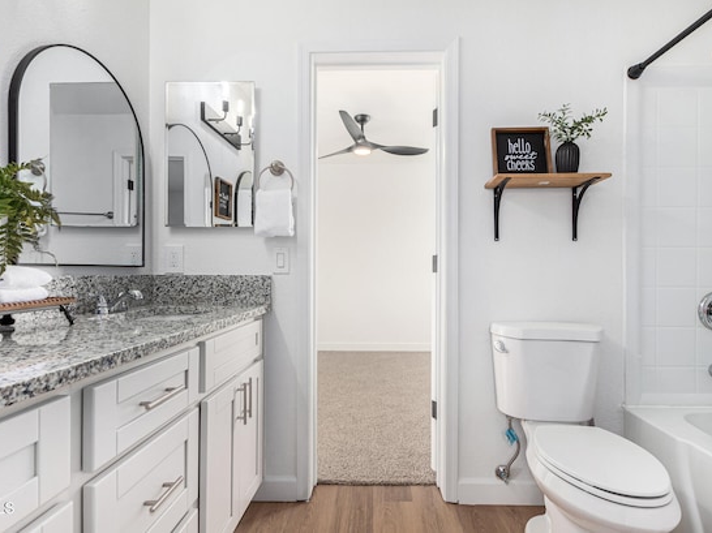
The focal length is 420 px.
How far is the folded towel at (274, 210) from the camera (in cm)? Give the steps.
Edge pixels: (274, 189), (274, 237)
True span: about 21.2 cm
Span in pixels = 237 - 189 = 48 px
Distance from the camera = focal length * true span / span in pixels = 420 * 21.2 / 48 = 185.5 cm
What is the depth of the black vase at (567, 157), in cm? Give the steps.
Edge pixels: (567, 141), (567, 173)
True span: about 13.5 cm
Span in pixels = 173 - 141 = 32 px
Distance from the camera = focal length * true span / span in pixels = 420 * 13.5 / 32 = 177.2 cm
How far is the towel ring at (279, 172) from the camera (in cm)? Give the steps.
Edge pixels: (257, 179), (295, 179)
True span: about 16.9 cm
Span in pixels = 295 - 257 = 38 px
Distance from the camera = focal length * true span / span in pixels = 420 * 16.9 / 38 = 186.8 cm
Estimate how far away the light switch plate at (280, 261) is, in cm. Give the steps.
Edge pixels: (281, 247), (281, 274)
True span: about 12.2 cm
Span in pixels = 274 - 247 = 27 px
Distance from the camera = focal length * true span / span in pixels = 420 * 12.2 / 27 = 189.8 cm
